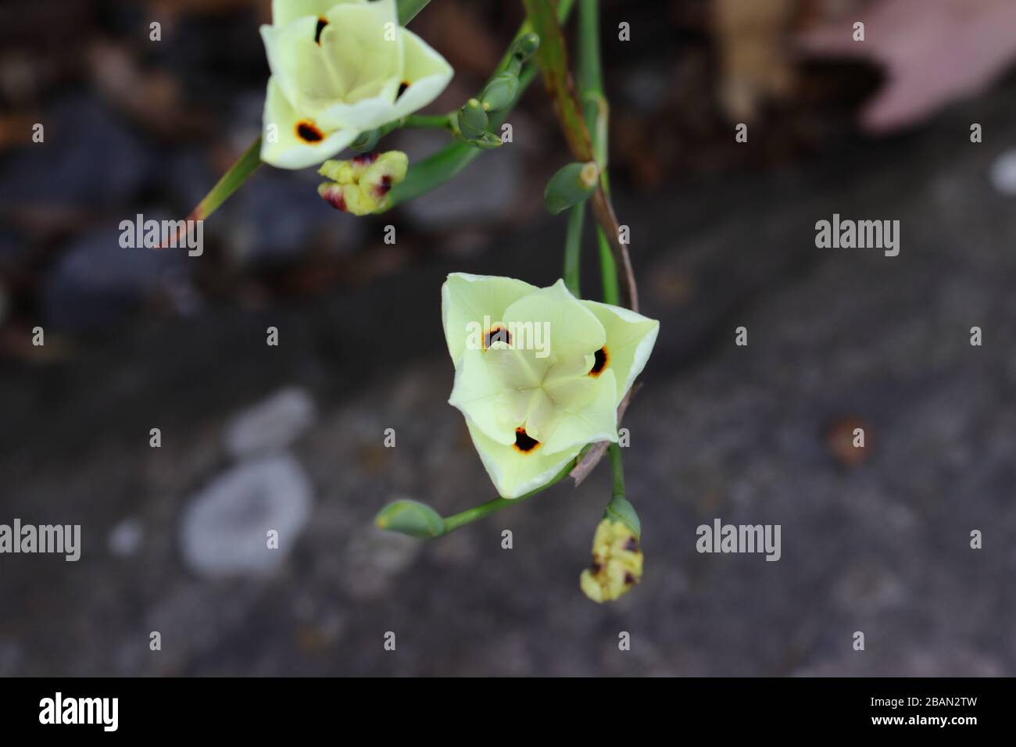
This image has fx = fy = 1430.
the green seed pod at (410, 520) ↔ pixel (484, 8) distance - 47 cm
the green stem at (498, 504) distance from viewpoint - 34 cm
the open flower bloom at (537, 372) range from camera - 34 cm
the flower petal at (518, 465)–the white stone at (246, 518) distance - 27 cm
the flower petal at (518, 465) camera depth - 32 cm
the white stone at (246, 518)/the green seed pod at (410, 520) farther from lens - the white stone
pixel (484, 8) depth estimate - 74 cm
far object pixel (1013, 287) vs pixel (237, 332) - pixel (237, 332)
